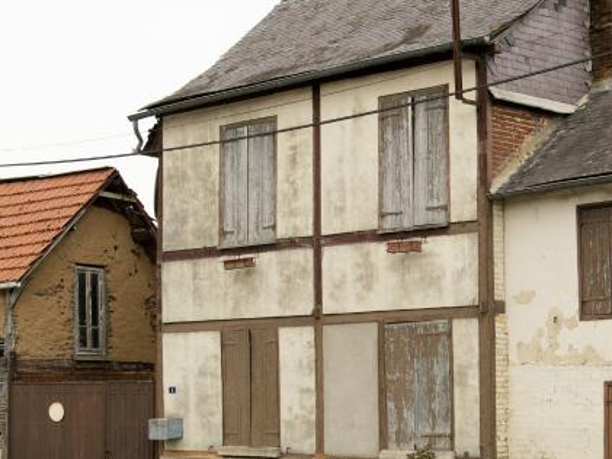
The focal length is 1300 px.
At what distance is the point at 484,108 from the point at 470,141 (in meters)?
0.53

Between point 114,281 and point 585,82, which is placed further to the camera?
point 114,281

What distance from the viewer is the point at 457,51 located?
18.2 m

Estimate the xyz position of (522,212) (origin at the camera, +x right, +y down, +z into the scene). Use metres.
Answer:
(3.06, -0.24, 18.20)

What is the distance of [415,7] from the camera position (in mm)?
21676

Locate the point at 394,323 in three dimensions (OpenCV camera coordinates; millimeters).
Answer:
(1314, 1391, 19227)

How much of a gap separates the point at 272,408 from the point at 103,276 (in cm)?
660

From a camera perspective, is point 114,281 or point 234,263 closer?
point 234,263

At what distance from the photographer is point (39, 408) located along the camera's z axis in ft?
75.0

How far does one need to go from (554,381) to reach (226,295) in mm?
6358

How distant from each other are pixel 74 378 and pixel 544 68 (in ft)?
36.5

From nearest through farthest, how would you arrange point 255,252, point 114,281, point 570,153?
point 570,153
point 255,252
point 114,281

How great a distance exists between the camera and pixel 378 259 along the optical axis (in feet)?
64.1

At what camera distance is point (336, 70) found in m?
20.0

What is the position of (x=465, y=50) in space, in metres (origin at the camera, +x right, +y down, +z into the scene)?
(2.29, -2.57, 18.54)

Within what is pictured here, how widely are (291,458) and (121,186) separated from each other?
8.58 m

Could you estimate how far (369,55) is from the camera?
65.3 ft

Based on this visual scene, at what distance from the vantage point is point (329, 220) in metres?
20.3

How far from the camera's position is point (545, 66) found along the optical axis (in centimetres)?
1946

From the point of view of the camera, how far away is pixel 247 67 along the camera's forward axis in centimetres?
2268

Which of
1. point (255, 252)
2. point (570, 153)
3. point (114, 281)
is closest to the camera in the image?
point (570, 153)

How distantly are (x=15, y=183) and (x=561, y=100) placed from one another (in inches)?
507

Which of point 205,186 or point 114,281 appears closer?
point 205,186
